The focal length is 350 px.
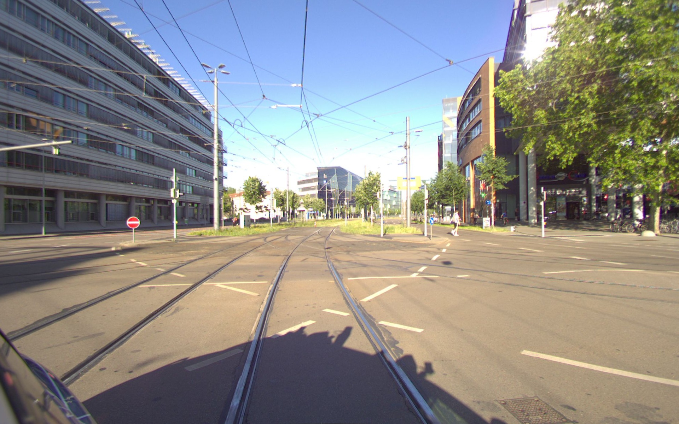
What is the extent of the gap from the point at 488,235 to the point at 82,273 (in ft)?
106

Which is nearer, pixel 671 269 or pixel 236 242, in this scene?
pixel 671 269

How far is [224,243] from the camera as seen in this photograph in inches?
931

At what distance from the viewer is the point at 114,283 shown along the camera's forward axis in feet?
28.4

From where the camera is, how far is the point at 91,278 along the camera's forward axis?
9267 mm

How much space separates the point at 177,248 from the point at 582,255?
1966 centimetres

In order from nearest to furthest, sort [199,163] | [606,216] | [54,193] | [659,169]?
[659,169], [54,193], [606,216], [199,163]

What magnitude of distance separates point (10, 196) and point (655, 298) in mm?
42914

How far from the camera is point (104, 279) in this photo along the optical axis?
361 inches

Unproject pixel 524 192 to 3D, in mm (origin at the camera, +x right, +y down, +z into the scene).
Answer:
(25025, -2393, 46505)

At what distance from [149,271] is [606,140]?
2940cm

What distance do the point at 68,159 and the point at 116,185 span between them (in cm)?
754

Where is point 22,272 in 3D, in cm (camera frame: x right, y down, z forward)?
(-914, 176, 1033)

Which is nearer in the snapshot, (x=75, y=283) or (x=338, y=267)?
(x=75, y=283)

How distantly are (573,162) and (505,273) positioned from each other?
2114cm

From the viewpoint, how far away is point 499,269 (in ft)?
34.0

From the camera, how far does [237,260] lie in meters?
13.3

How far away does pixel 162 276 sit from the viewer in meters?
9.85

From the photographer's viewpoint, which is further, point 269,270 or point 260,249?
point 260,249

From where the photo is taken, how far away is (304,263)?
40.5 ft

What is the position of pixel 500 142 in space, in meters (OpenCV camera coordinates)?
(24.18, -9.62, 51.45)

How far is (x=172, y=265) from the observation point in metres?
12.3

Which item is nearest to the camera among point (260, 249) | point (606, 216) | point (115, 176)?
point (260, 249)
